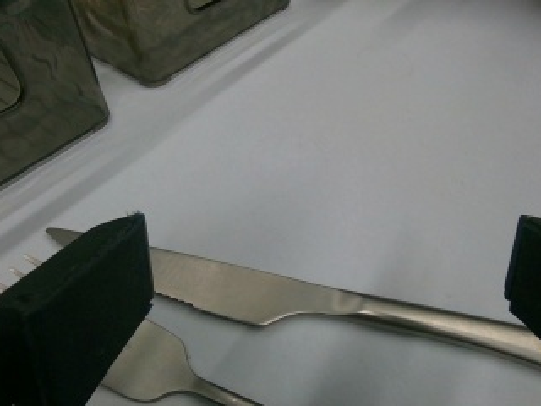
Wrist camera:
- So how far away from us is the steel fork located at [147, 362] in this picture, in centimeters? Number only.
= 12.6
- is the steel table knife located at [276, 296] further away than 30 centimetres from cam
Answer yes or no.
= no
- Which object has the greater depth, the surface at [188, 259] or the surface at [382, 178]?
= surface at [382, 178]
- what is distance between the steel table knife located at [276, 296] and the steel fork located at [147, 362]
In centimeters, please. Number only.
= 4.9
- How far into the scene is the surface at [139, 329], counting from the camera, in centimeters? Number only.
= 13.2
